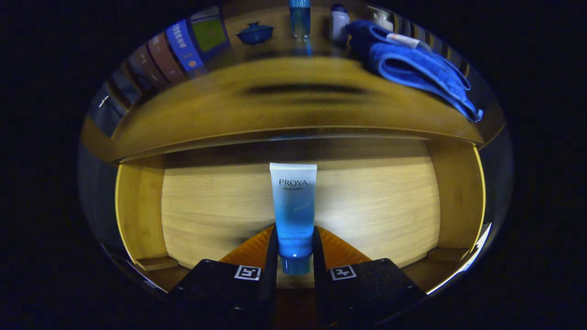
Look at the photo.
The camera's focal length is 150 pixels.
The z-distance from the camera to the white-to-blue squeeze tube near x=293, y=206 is 12 cm.
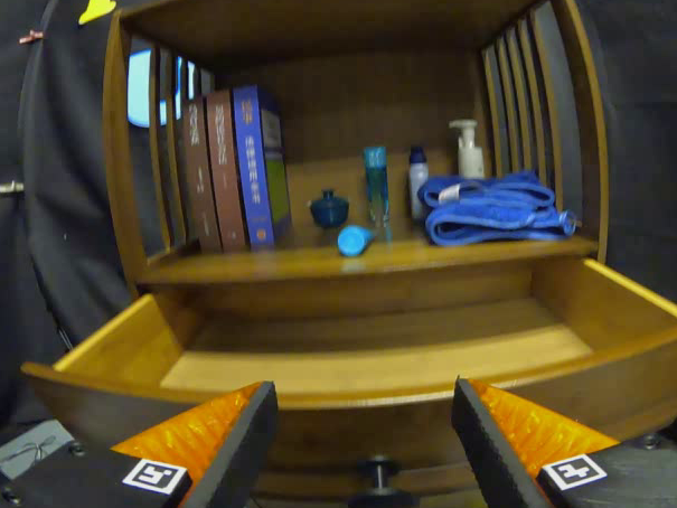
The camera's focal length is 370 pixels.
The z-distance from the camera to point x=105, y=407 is 15 cm.
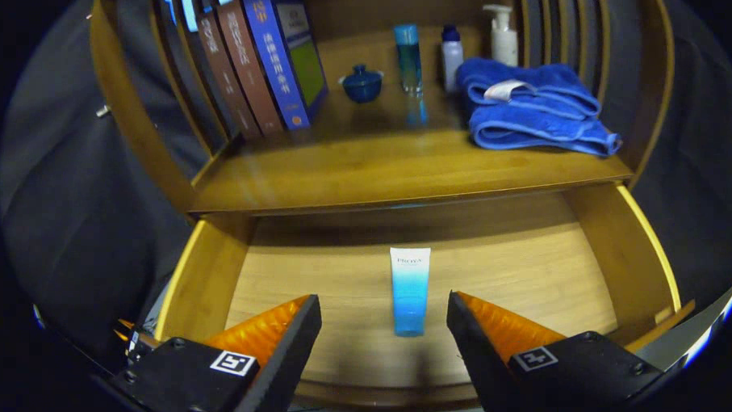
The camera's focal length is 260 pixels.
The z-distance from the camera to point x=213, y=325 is 26 cm.
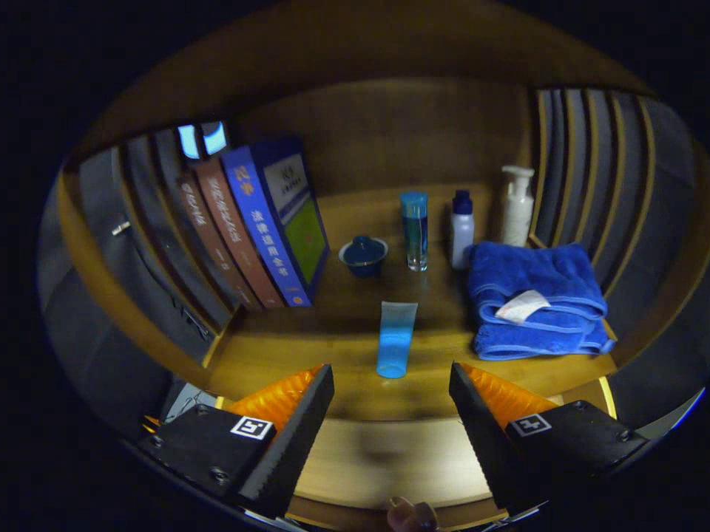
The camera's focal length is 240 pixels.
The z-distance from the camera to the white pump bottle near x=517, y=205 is 28 cm.
